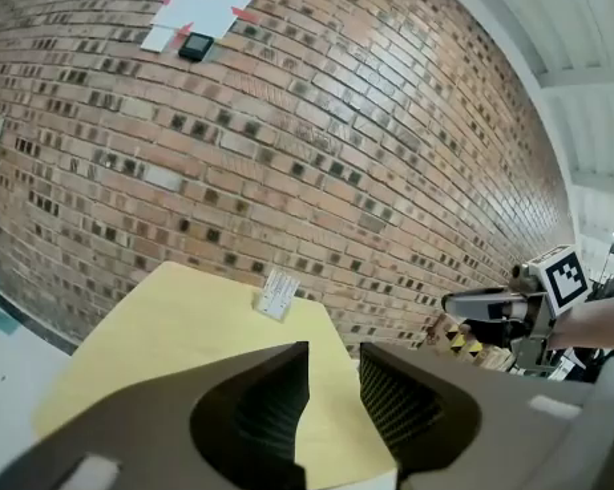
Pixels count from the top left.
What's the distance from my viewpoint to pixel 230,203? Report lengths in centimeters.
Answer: approx. 63.1cm
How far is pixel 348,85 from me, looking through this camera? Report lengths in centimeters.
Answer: approx. 57.5cm
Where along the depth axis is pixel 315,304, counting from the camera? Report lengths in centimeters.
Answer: approx. 77.7cm
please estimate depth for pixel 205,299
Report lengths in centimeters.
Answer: approx. 54.3cm
